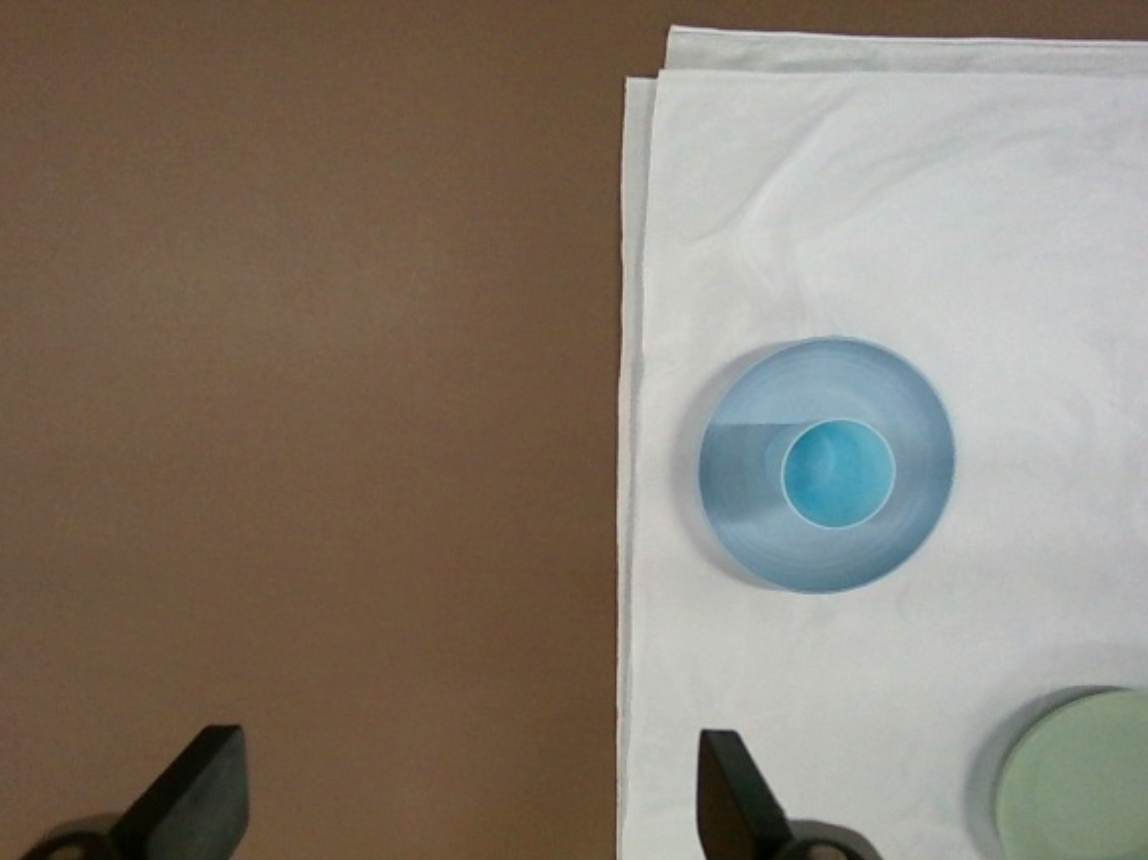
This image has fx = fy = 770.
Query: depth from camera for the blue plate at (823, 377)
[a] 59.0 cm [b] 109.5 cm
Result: [a]
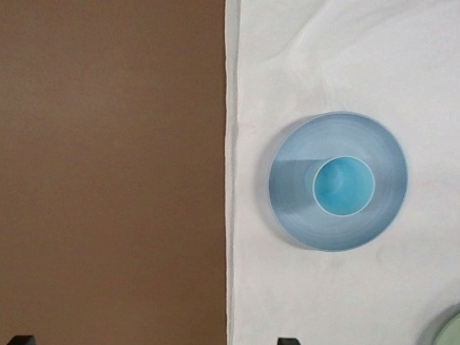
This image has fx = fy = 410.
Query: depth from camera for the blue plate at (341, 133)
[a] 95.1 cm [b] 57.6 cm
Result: [b]
